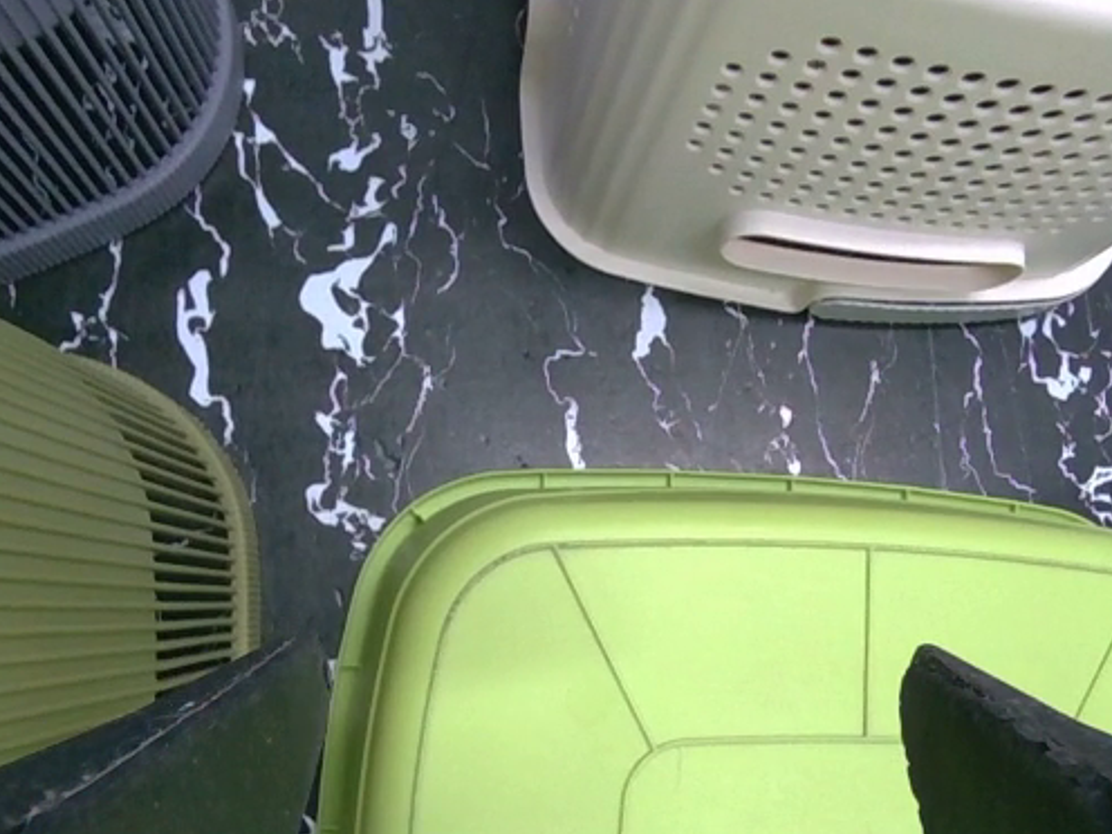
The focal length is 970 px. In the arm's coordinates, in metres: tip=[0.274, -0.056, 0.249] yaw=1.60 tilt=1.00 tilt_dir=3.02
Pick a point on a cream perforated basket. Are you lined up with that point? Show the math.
Cream perforated basket: pixel (893, 155)
Going straight down, the gripper lands at: (510, 652)
Gap right in the image: about 0.113 m
Gap up in the image: about 0.154 m
Image right, in the arm's axes = (cos(yaw), sin(yaw)) = (cos(1.60), sin(1.60)) = (-0.029, 1.000)
Image up, in the arm's axes = (-sin(yaw), cos(yaw)) = (-1.000, -0.029)
Move = gap right * image right + gap up * image up = 0.113 * (-0.029, 1.000) + 0.154 * (-1.000, -0.029) = (-0.157, 0.109) m
Goal = tip + move = (0.274, -0.056) + (-0.157, 0.109) = (0.117, 0.053) m
Length of the move = sqrt((-0.157)^2 + 0.109^2) = 0.191 m
Lined up (within 0.02 m)? 0.191 >= 0.02, so no
